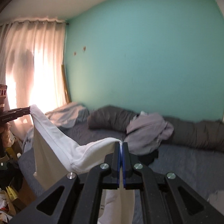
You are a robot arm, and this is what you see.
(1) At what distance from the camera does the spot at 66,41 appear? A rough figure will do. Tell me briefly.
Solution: Somewhere near 68 inches.
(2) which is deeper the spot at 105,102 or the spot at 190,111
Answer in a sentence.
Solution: The spot at 105,102 is farther.
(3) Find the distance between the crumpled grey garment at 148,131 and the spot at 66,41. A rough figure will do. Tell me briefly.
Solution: roughly 90 inches
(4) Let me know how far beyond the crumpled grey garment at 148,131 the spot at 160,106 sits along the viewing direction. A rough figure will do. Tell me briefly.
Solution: by 11 inches
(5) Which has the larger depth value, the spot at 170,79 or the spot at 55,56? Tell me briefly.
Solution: Farther: the spot at 55,56
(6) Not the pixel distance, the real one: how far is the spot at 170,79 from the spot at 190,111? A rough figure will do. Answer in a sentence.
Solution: I'd say 18 inches.
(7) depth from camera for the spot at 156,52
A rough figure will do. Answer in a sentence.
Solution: It's 40 inches away.
